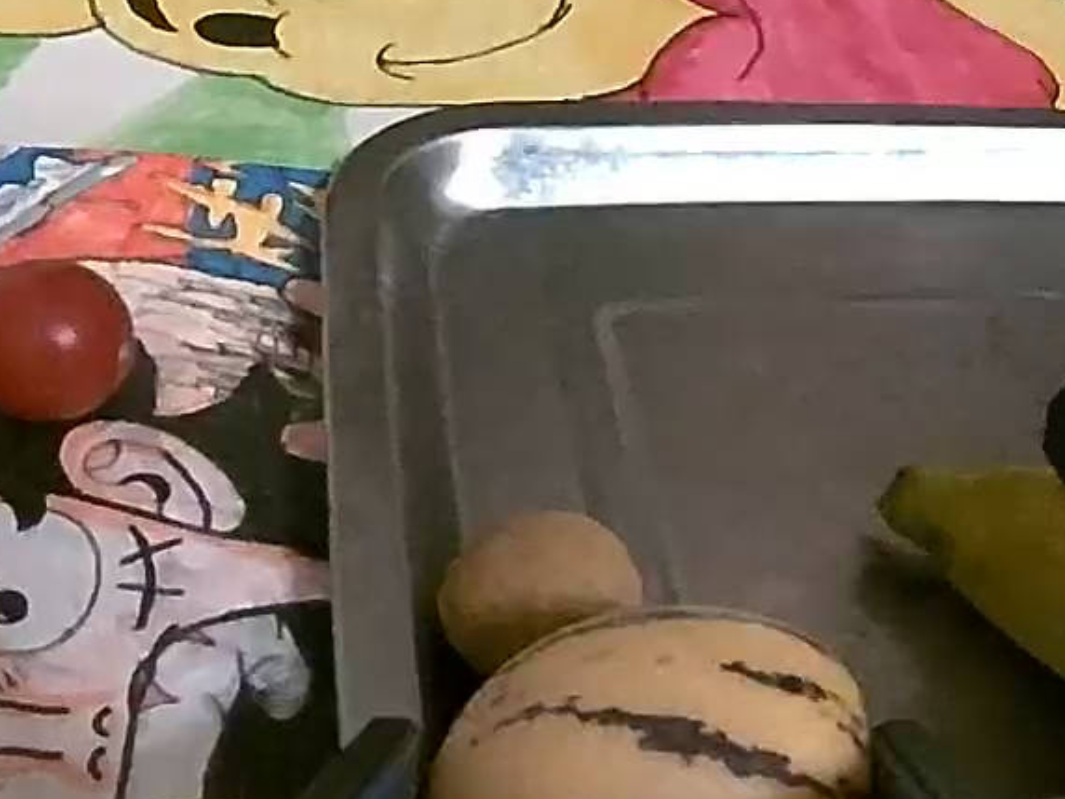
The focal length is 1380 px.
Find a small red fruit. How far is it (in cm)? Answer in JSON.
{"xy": [43, 330], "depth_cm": 21.4}
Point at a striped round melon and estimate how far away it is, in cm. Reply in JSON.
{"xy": [652, 785], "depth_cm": 12.2}
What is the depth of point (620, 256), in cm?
28.2
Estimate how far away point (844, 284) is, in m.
0.285
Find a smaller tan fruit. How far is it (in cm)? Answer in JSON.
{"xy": [539, 574], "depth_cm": 19.0}
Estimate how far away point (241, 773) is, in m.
0.184
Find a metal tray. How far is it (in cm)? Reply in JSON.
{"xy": [695, 330], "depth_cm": 26.8}
